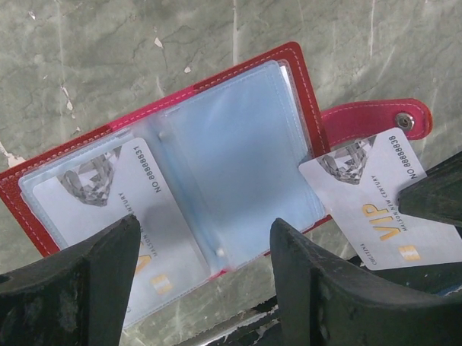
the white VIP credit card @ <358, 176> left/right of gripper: right
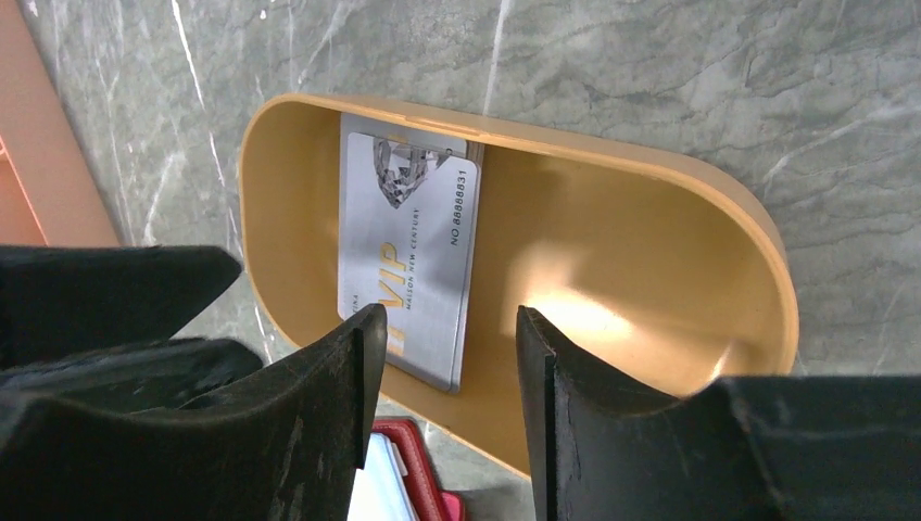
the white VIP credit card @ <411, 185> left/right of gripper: left
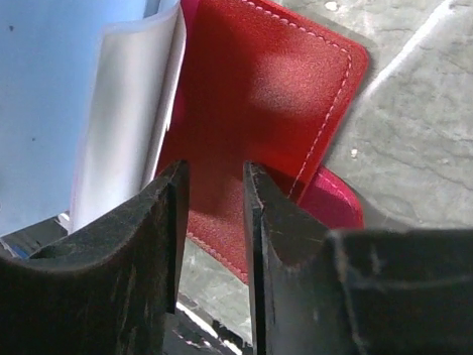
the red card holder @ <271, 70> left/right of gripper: right
